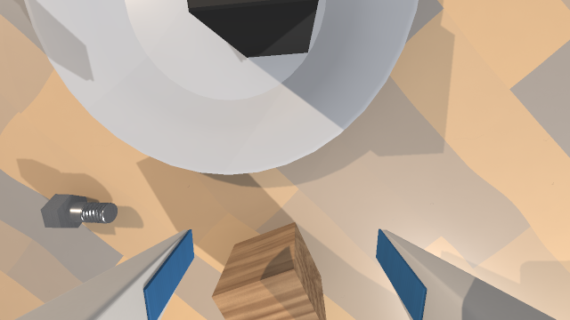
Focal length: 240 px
<question>Find the depth of the block near x=271, y=279.</question>
<answer>14.3 cm</answer>
<question>Please tell me the depth of the surface at x=231, y=71 as seen from the camera.</question>
<answer>16.4 cm</answer>
<question>Tell me the distance between the camera and the surface at x=372, y=95.</question>
<answer>14.4 cm</answer>
